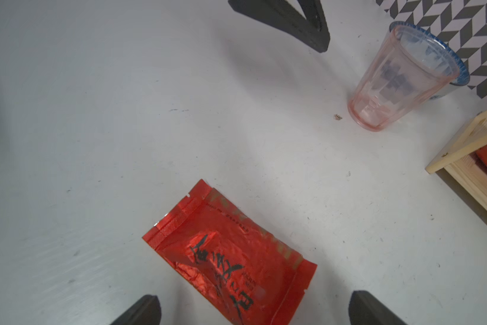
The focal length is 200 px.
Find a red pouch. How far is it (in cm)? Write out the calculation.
Location: (252, 276)
Edges: (176, 205), (294, 312)
Size in the image = sqrt((294 - 176)**2 + (312 - 205)**2) = 159 px
True size ~ 10.5 cm
Depth = focal length * true size / size in the image = 200 * 10.5 / 159 = 13.2 cm
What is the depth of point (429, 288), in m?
0.17
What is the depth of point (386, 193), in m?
0.21
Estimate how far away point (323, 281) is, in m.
0.15
